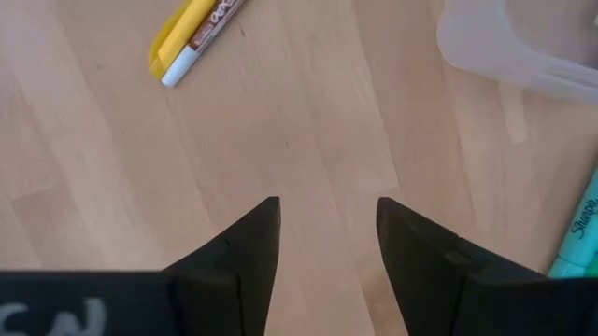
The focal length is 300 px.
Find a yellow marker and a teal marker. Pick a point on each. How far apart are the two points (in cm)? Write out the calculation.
Yellow marker: pixel (181, 24), depth ≈ 19.1 cm
Teal marker: pixel (577, 251), depth ≈ 20.7 cm
Offset across the image ≈ 30.6 cm
Depth offset = 20.7 - 19.1 = 1.6 cm
Distance = sqrt(offset across the image^2 + depth offset^2) = sqrt(30.6^2 + 1.6^2) = 30.6 cm
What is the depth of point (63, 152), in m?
0.22
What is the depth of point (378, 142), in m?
0.21
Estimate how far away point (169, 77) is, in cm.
20.0
